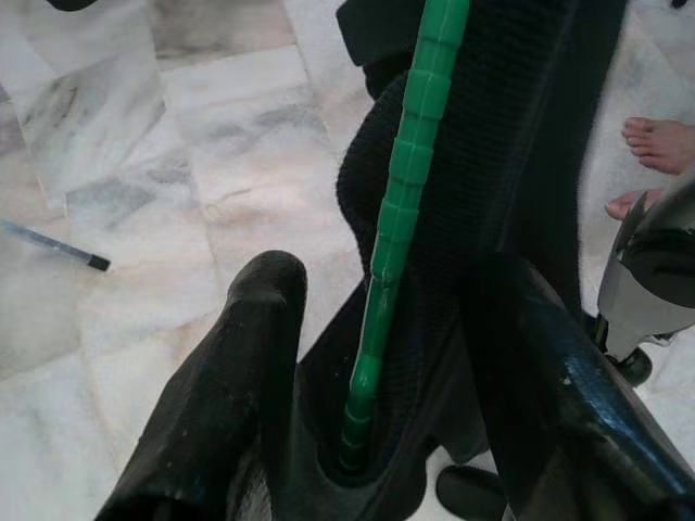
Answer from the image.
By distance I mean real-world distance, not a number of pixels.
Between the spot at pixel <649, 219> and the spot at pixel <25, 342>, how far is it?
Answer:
97.1 cm.
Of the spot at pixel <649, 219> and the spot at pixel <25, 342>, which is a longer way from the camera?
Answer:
The spot at pixel <25, 342>.
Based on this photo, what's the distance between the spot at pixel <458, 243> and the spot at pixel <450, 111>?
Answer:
2.6 cm.
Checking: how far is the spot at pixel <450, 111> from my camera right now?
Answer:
8.0 cm.
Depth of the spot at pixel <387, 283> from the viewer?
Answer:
8.4 cm.
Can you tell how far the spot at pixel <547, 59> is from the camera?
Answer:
7.6 cm.
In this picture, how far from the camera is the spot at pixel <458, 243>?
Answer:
8.9 cm.
